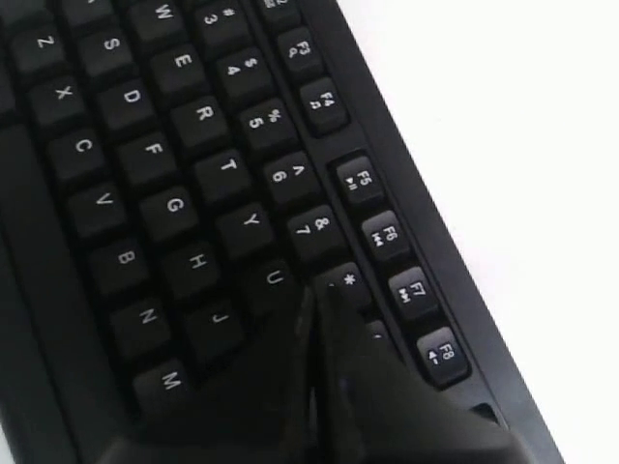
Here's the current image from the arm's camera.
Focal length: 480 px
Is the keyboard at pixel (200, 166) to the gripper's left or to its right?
From what I can see, left.
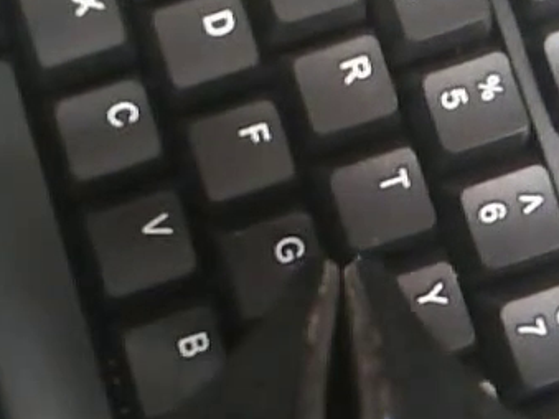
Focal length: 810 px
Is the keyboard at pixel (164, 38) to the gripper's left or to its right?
From what I can see, left.
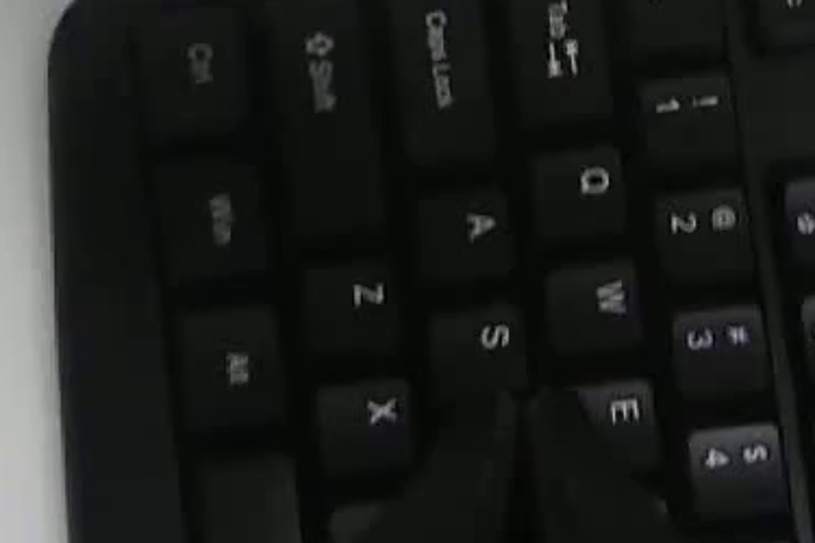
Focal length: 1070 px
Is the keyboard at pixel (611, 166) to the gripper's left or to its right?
From what I can see, right.
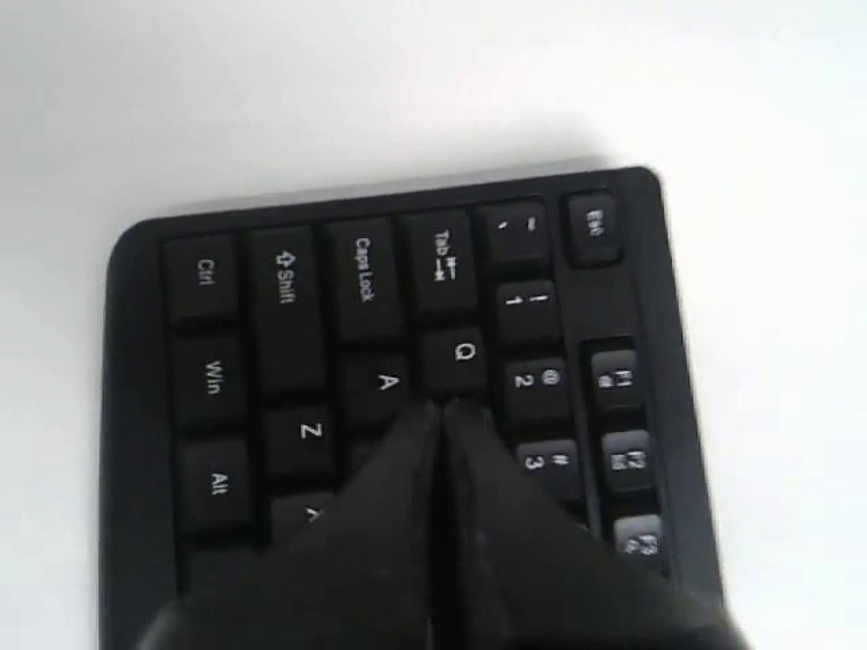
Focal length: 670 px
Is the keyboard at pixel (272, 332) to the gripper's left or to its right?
From what I can see, left.
